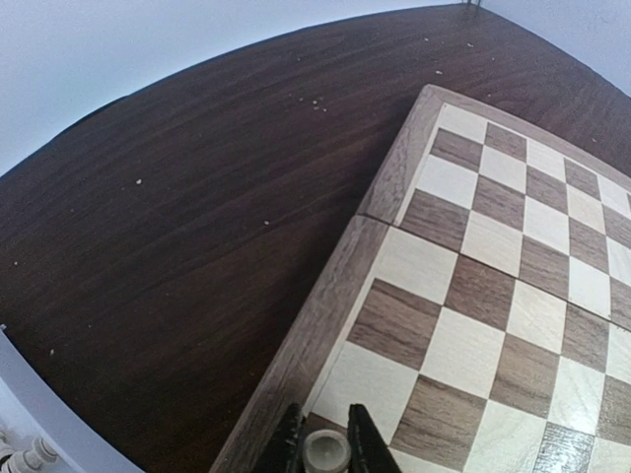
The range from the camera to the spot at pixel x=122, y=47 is 25 cm.
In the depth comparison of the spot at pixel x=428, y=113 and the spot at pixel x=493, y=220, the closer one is the spot at pixel x=493, y=220.
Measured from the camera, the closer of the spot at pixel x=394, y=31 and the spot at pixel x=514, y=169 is the spot at pixel x=514, y=169.
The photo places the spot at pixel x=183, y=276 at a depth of 16 cm.
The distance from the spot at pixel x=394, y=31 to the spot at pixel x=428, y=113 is 22 cm.
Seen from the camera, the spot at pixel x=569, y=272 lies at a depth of 14 cm.
